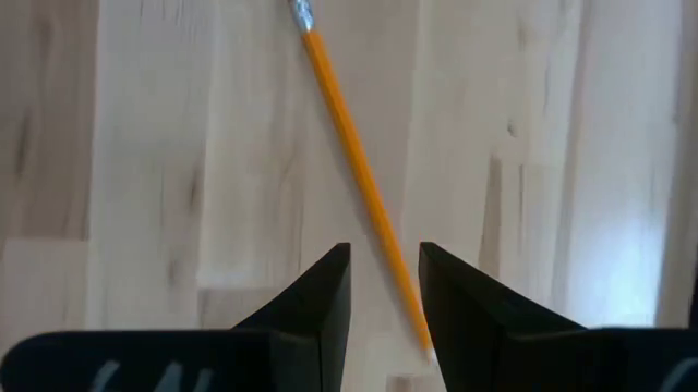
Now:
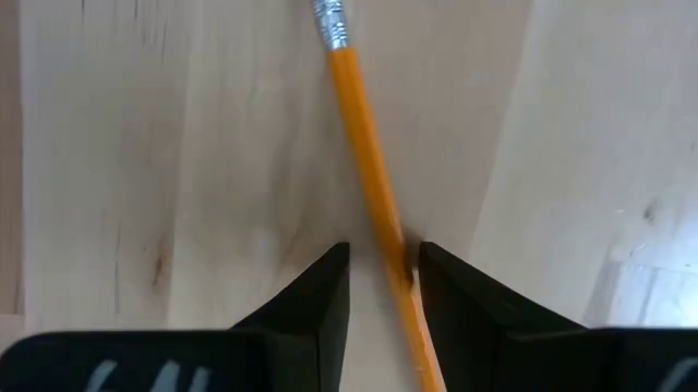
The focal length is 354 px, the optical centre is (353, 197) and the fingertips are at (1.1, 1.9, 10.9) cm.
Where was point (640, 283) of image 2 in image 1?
[515, 175]
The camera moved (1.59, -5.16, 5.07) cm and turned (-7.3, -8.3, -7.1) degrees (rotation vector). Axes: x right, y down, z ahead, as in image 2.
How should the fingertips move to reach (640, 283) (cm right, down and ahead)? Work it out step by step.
Match in image 1: (515, 175)
Lens distortion: small
Corrected for the turn = (515, 175) rotated by (7.3, 8.3, 7.1) degrees = (589, 151)
Disparity in y = 151 − 283 = -132 px
Pixels from centre = 151 − 197 = -46 px
Depth = (focal length × move down − pixels from centre × move ahead) / disparity = (354 × (-5.16) − (-46) × 5.07) / (-132) = (-1826.64 − (-233.22)) / (-132) = -1593.42 / (-132) = 12.1 cm
Right of the camera ≈ 10.0 cm
Down from the camera ≈ 3.0 cm
Offset = (right, down, depth) − fingertips = (10.0, 3.0, 12.1) − (1.1, 1.9, 10.9) = (8.9, 1.1, 1.2) cm
Between the fingers? no
